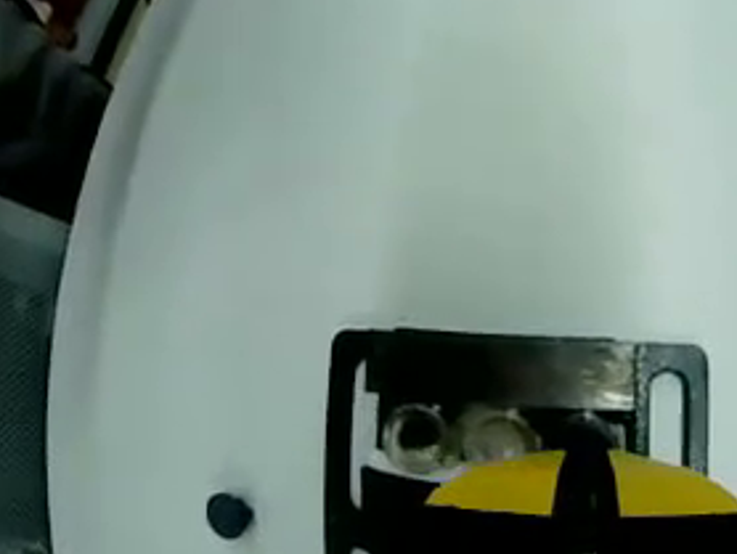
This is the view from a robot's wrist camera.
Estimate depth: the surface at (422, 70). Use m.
0.235 metres

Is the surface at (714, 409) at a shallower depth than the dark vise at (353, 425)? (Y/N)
Y

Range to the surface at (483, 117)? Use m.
0.220 metres

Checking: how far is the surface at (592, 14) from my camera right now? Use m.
0.213 metres

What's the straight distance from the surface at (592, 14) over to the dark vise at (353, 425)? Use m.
0.199 metres

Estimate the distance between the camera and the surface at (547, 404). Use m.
0.148 metres

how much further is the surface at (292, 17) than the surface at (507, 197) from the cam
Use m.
0.060 metres

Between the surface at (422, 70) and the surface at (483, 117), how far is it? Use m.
0.038 metres

